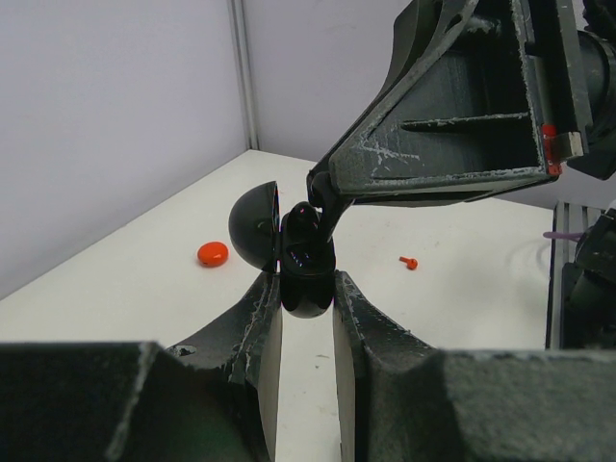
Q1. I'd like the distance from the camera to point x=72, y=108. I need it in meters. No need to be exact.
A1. Roughly 0.60 meters.

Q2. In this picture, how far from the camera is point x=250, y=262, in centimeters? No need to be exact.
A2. Roughly 13 centimeters.

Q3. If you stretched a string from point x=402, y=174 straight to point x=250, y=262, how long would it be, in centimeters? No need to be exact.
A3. Roughly 6 centimeters.

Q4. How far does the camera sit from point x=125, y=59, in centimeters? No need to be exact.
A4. Roughly 65 centimeters.

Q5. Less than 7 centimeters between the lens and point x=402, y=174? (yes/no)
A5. No.

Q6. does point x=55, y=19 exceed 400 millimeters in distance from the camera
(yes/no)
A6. Yes.

